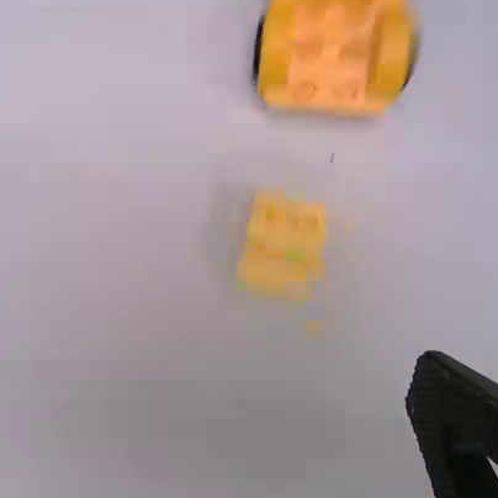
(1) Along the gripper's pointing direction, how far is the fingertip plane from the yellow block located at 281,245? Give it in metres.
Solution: 0.11 m
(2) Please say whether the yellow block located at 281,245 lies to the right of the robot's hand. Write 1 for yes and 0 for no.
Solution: 1
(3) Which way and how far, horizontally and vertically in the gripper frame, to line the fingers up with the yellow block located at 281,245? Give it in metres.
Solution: right: 0.04 m, then down: 0.03 m
